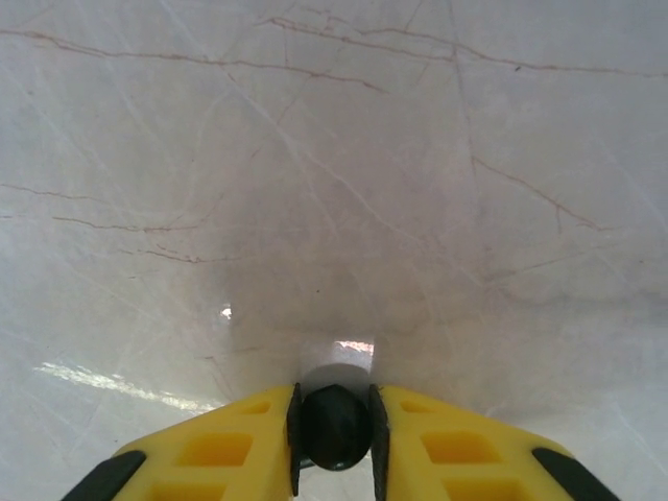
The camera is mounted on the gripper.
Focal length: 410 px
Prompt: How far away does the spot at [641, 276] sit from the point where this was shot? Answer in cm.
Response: Maybe 7.5cm.

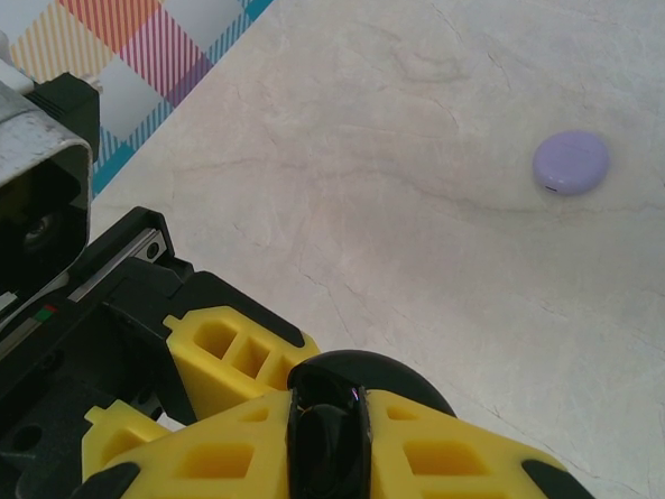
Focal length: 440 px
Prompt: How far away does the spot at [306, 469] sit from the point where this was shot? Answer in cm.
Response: Maybe 8.6cm.

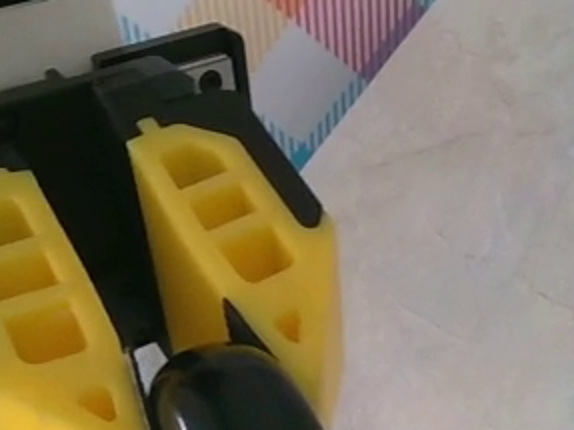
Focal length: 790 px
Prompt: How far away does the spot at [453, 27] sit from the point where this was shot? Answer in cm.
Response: Maybe 67.2cm.

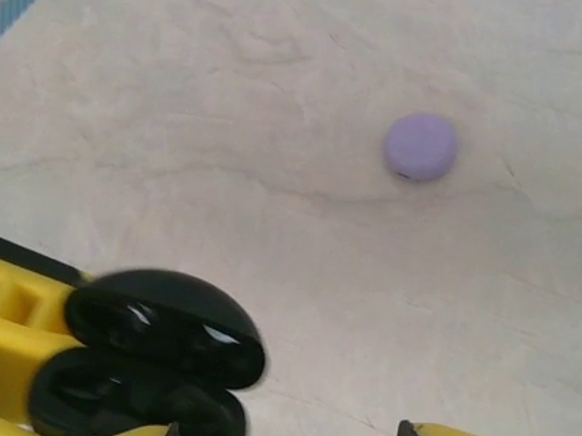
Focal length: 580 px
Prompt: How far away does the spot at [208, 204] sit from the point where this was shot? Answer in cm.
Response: Maybe 44.2cm.

